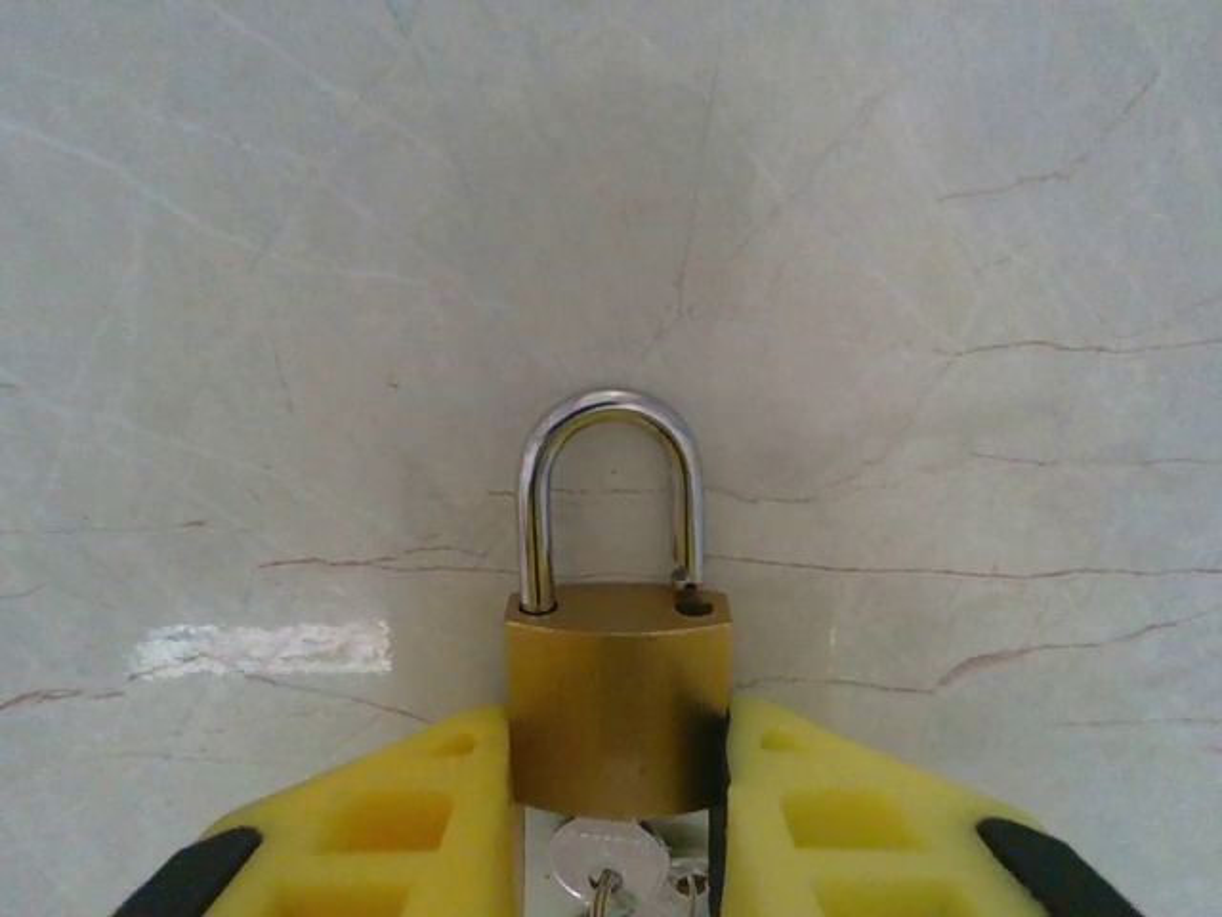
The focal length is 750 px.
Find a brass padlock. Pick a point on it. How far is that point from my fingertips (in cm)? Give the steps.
Where the fingertips would meet: at (614, 744), depth ≈ 9.3 cm
Brass padlock: at (617, 667), depth ≈ 7.8 cm
Ahead = object depth − fingertip depth = 7.8 − 9.3 = -1.5 cm
Right of the fingertips ≈ 0.0 cm
Down from the fingertips ≈ -1.4 cm
Total distance = √(ahead² + right² + down²) = √((-1.5)² + 0.0² + (-1.4)²) = 2.1 cm
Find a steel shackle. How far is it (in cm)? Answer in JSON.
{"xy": [587, 409], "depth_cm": 8.0}
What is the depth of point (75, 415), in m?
0.081
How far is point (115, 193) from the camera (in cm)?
7.4
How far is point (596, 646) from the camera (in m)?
0.078
